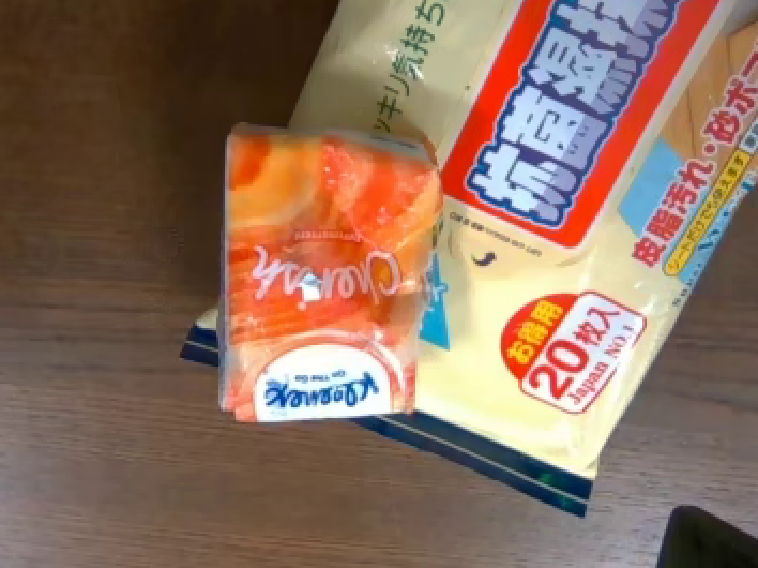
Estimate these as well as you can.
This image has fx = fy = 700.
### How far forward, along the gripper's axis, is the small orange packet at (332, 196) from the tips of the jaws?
9 centimeters.

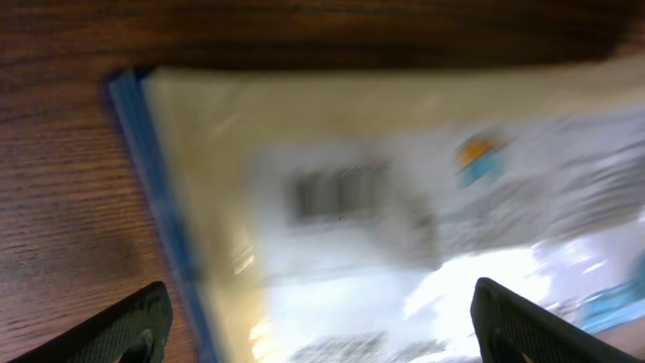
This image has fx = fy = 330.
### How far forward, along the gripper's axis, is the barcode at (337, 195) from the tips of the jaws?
4 centimeters.

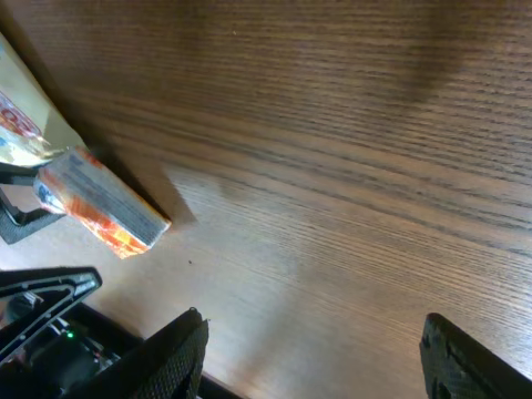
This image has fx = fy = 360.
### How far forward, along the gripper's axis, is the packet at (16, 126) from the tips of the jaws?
16 centimeters.

